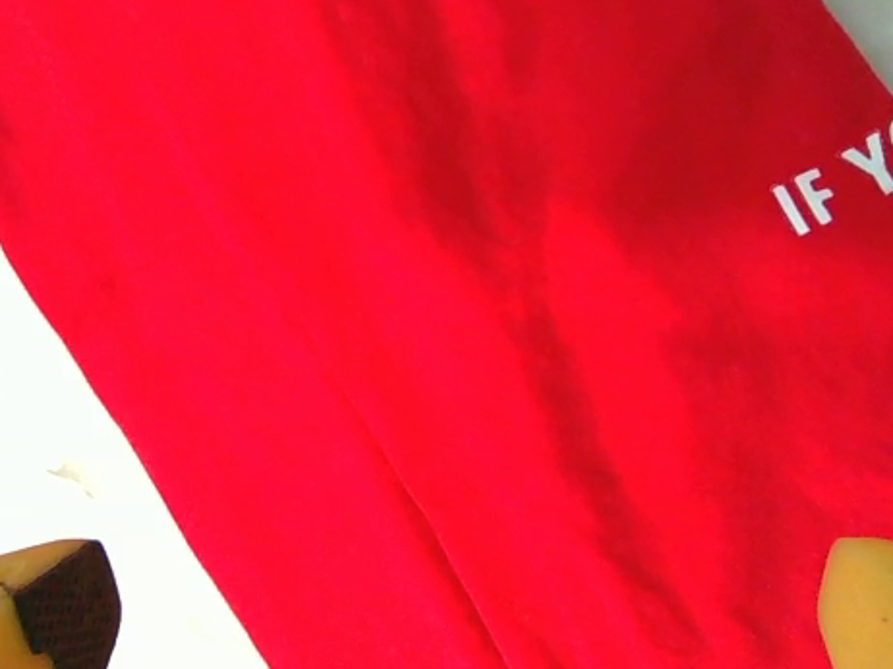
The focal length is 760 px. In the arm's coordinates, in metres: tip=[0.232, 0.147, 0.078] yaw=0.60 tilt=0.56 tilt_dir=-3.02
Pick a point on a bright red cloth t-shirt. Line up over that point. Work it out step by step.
Bright red cloth t-shirt: pixel (426, 321)
Spot straight below the gripper: (623, 414)
Gap right in the image ~ -0.044 m
Gap up in the image ~ 0.014 m
Image right, in the arm's axes = (cos(yaw), sin(yaw)) = (cos(0.60), sin(0.60)) = (0.825, 0.565)
Image up, in the arm's axes = (-sin(yaw), cos(yaw)) = (-0.565, 0.825)
Move = gap right * image right + gap up * image up = -0.044 * (0.825, 0.565) + 0.014 * (-0.565, 0.825) = (-0.044, -0.013) m
Target = tip + move = (0.232, 0.147) + (-0.044, -0.013) = (0.188, 0.134) m
Length of the move = sqrt((-0.044)**2 + (-0.013)**2) = 0.046 m
Lined up before moving (within 0.02 m)? 0.046 >= 0.02, so no
